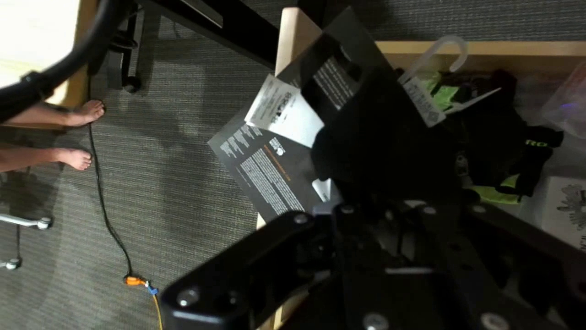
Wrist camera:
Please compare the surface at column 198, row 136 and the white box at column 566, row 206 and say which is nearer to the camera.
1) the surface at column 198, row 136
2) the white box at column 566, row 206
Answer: 2
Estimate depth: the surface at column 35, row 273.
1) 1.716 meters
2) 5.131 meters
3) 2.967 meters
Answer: 1
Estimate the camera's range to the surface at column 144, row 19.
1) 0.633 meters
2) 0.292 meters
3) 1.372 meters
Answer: 3
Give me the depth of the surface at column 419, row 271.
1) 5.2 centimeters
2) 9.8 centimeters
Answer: 2
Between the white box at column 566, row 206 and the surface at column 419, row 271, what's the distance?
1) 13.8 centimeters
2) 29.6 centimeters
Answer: 2
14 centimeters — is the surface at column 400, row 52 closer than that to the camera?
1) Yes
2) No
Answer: 2
